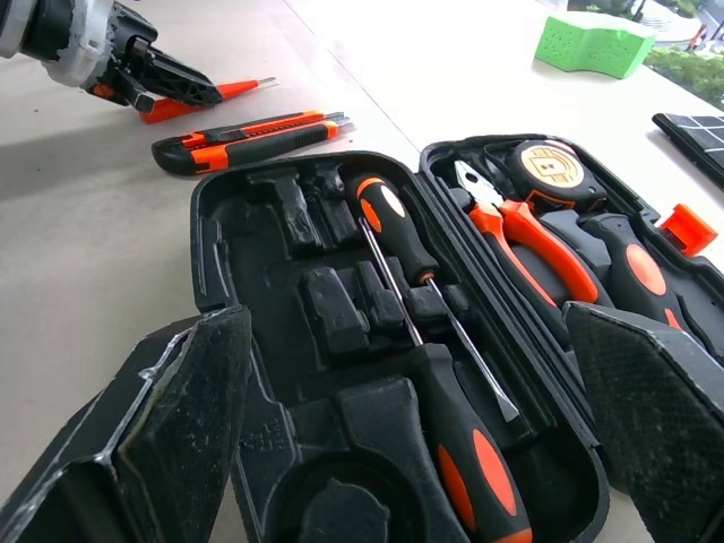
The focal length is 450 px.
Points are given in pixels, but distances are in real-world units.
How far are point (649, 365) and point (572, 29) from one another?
52.6 centimetres

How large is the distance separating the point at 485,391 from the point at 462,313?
42mm

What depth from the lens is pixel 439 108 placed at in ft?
1.340

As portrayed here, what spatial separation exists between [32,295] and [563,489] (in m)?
0.279

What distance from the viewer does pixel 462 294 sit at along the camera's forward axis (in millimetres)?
238

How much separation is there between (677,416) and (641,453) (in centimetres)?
1.2

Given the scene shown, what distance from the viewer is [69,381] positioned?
0.696 ft

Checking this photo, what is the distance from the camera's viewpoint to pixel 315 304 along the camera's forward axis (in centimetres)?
22.3

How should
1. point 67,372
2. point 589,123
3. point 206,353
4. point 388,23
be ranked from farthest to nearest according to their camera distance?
point 388,23
point 589,123
point 67,372
point 206,353

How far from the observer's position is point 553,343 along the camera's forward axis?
0.215 metres

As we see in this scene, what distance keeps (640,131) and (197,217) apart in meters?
0.419

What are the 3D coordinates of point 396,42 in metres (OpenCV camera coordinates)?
(0.044, -0.261, 0.497)

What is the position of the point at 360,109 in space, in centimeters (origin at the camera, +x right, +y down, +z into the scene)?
(0.3, -14.6, 39.3)

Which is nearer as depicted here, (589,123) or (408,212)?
(408,212)

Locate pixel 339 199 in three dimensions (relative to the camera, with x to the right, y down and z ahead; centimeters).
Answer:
(-1.1, -4.7, 28.3)

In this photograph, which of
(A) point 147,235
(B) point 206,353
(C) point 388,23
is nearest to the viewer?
(B) point 206,353

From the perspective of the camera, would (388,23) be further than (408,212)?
Yes

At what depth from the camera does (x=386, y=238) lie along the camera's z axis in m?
0.260

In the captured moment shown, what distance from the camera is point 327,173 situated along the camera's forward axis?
289 millimetres

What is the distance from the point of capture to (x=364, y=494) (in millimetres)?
175

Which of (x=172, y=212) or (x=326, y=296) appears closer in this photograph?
(x=326, y=296)

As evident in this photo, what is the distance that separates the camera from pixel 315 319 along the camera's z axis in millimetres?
225

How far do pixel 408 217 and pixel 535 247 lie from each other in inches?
3.08
